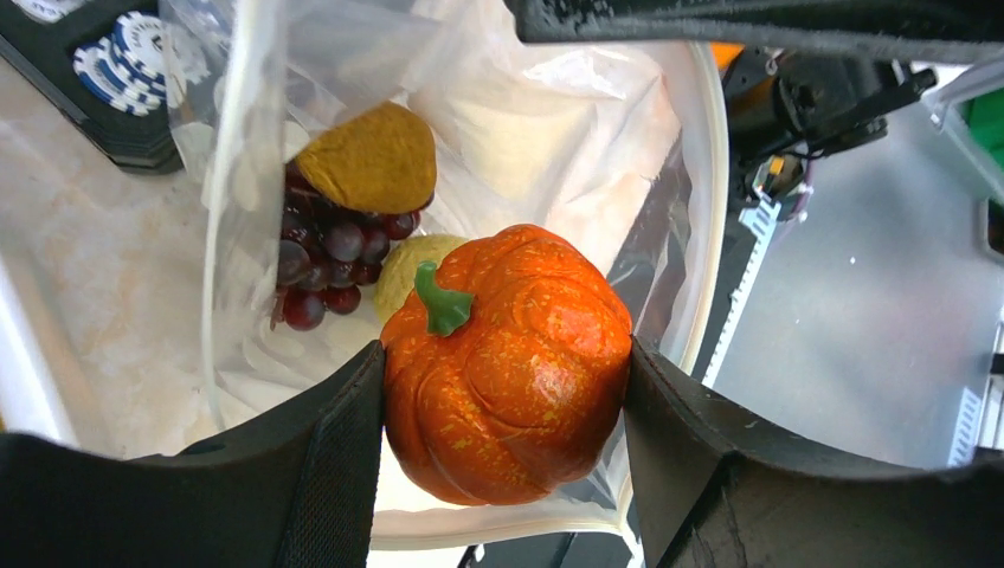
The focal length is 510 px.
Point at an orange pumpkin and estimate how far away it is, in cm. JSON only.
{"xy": [507, 334], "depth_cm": 12.0}
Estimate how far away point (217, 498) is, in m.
0.057
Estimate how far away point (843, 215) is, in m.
0.531
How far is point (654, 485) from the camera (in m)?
0.112
